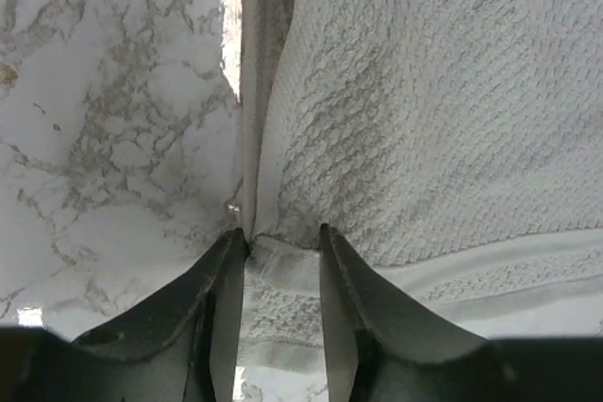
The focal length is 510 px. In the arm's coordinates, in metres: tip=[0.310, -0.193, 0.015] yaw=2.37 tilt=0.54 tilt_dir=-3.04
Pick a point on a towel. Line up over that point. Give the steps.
Towel: at (479, 101)
Where the gripper would land: (274, 233)
Offset right in the picture ≈ 0.066 m
Offset up in the picture ≈ 0.034 m
Picture right, in the arm's axes = (cos(yaw), sin(yaw)) = (cos(2.37), sin(2.37)) = (-0.717, 0.697)
Picture up, in the arm's axes = (-sin(yaw), cos(yaw)) = (-0.697, -0.717)
Move = offset right * picture right + offset up * picture up = 0.066 * (-0.717, 0.697) + 0.034 * (-0.697, -0.717) = (-0.071, 0.022) m
New position = tip + move = (0.310, -0.193) + (-0.071, 0.022) = (0.239, -0.171) m
Length of the move = sqrt((-0.071)^2 + 0.022^2) = 0.074 m
Lined up before the move (within 0.02 m)? 0.074 >= 0.02, so no
